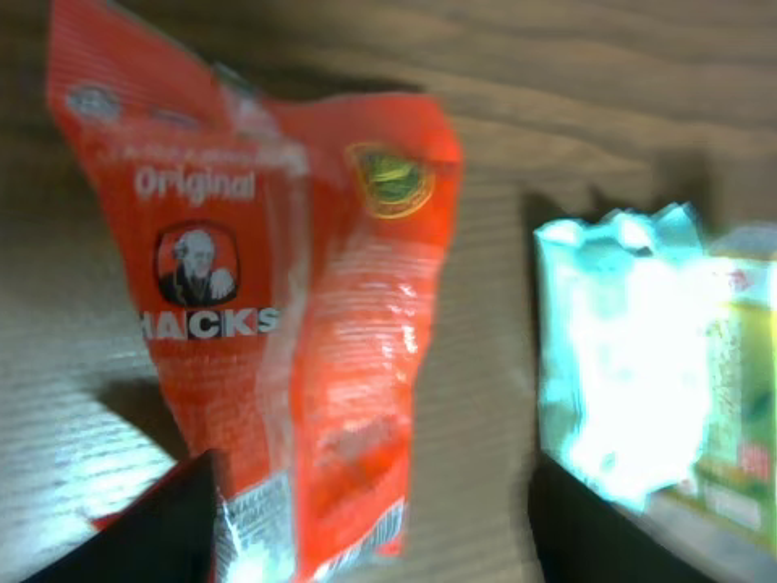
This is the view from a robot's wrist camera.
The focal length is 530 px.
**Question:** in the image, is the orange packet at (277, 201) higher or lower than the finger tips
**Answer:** higher

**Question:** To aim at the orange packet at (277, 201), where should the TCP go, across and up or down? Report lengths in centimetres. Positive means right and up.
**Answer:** (-2.0, 3.8)

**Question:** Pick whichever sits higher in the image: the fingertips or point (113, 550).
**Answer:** the fingertips

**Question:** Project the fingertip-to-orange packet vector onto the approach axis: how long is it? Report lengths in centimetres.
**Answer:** 4.5

